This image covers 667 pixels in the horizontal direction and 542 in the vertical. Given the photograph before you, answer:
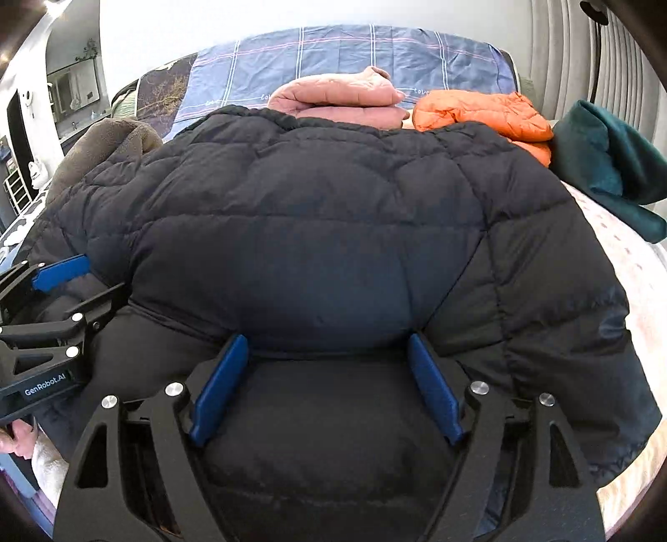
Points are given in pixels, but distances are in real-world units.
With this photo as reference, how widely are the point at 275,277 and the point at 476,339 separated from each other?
3.69 inches

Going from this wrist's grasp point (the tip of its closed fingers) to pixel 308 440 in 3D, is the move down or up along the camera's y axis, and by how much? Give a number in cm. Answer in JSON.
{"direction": "down", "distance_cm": 2.1}

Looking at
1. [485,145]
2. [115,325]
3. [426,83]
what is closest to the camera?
[115,325]

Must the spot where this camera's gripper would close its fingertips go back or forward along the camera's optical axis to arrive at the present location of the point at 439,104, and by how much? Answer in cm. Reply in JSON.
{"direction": "forward", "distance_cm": 15.9}

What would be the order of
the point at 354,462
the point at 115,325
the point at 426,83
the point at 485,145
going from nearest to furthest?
1. the point at 354,462
2. the point at 115,325
3. the point at 485,145
4. the point at 426,83

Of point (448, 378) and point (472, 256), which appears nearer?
point (448, 378)

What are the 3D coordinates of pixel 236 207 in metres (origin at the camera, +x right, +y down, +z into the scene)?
(-0.045, -0.030, 0.115)

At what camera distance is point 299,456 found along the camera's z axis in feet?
0.220

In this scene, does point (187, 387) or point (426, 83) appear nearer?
point (187, 387)

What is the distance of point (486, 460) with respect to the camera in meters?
0.041

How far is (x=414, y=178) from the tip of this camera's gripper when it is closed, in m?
0.099

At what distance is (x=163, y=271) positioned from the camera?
0.110 meters

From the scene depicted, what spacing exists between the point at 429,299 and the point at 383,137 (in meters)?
0.127

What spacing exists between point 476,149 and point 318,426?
7.35 inches

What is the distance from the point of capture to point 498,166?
12.6cm

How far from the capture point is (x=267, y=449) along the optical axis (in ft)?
0.221

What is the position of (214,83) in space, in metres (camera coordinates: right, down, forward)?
(-0.516, -0.839, 0.836)

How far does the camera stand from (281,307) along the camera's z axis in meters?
0.107

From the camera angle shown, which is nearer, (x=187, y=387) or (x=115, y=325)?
(x=187, y=387)

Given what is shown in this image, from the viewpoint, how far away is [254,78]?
835 mm

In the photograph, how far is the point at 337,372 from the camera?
106 mm

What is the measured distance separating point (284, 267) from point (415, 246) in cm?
6.0

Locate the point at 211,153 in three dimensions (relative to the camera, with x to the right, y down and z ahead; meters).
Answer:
(-0.075, -0.075, 0.138)

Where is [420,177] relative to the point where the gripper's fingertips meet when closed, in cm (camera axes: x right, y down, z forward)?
(4.9, -8.8, 0.1)

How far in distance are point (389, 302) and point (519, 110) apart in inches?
15.73

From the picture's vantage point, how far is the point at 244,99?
851 mm

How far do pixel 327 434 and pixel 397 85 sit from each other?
1.105m
